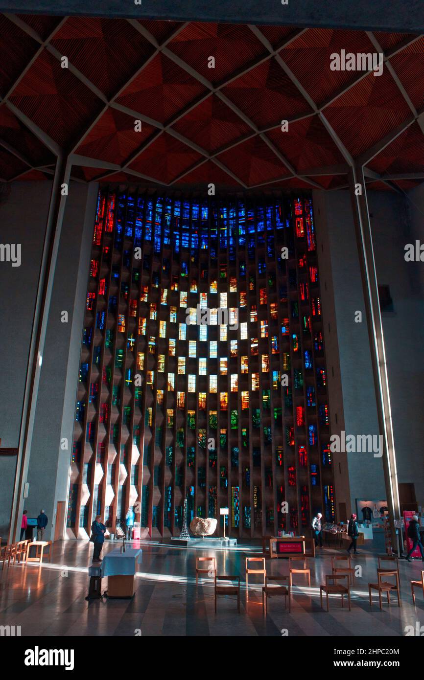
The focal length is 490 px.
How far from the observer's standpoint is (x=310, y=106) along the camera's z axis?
17.9 metres

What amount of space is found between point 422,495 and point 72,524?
51.1ft

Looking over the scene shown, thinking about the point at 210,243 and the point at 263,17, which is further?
the point at 210,243

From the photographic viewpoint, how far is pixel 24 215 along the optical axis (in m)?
23.6

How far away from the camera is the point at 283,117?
1866cm

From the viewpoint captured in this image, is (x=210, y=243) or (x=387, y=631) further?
(x=210, y=243)

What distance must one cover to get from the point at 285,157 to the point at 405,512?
49.0 ft

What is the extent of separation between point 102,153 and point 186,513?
17363 millimetres

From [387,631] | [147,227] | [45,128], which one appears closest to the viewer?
[387,631]

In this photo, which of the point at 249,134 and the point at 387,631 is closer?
the point at 387,631

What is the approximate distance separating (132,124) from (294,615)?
1786cm

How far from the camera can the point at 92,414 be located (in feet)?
79.6

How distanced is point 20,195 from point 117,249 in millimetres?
5714

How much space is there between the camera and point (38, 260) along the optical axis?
22922 millimetres

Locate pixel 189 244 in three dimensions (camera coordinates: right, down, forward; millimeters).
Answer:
(-1332, -5725, 29234)

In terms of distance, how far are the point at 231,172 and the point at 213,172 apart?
113 cm

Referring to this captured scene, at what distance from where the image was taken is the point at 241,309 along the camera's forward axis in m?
28.0

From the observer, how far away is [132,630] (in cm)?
628

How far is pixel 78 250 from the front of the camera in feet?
78.2

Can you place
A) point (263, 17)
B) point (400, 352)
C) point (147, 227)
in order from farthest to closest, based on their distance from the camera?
point (147, 227)
point (400, 352)
point (263, 17)

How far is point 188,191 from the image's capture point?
28578 mm

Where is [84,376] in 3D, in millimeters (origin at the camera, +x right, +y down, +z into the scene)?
(-6434, 1865, 24656)

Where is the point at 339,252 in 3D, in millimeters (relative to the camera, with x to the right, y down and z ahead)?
(6287, -4349, 24188)
